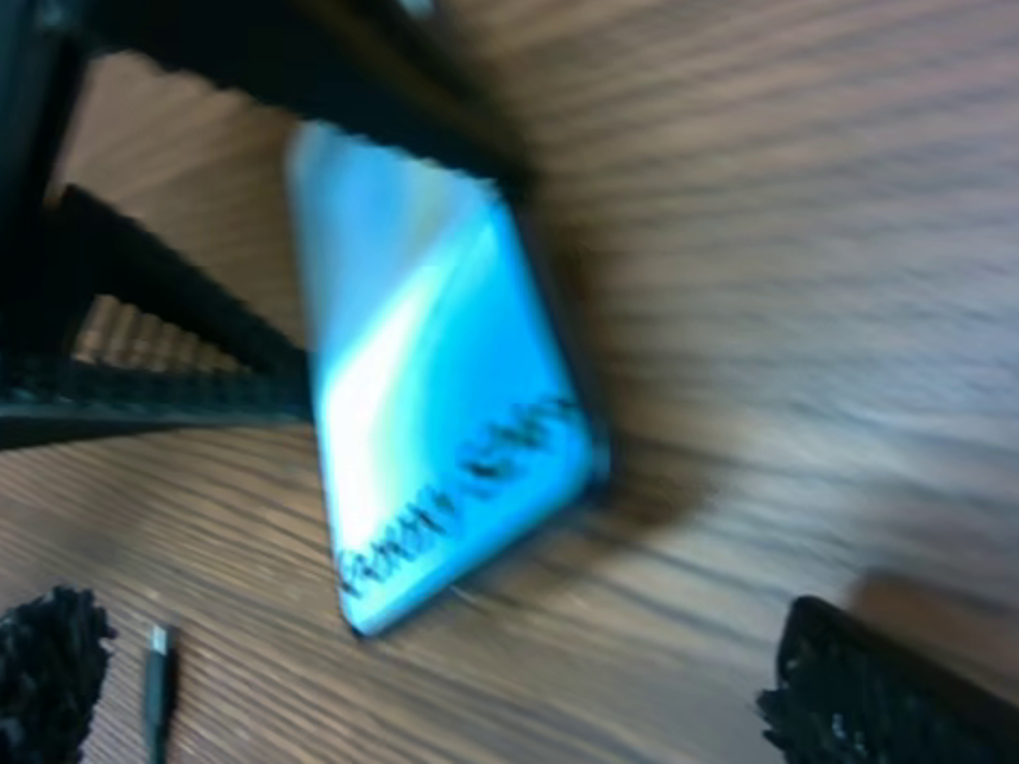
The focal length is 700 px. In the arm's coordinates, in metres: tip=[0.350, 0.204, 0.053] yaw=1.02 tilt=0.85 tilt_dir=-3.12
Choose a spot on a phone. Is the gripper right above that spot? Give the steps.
Phone: at (462, 423)
Going straight down, the gripper lands at: (605, 604)
Offset right in the image ≈ -0.006 m
Offset up in the image ≈ 0.031 m
Image right, in the arm's axes = (cos(yaw), sin(yaw)) = (cos(1.02), sin(1.02)) = (0.523, 0.852)
Image up, in the arm's axes = (-sin(yaw), cos(yaw)) = (-0.852, 0.523)
Move = offset right * image right + offset up * image up = -0.006 * (0.523, 0.852) + 0.031 * (-0.852, 0.523) = (-0.030, 0.011) m
Goal = tip + move = (0.350, 0.204) + (-0.030, 0.011) = (0.320, 0.215) m
Length of the move = sqrt((-0.030)^2 + 0.011^2) = 0.032 m
Lined up (within 0.02 m)? 0.032 >= 0.02, so no
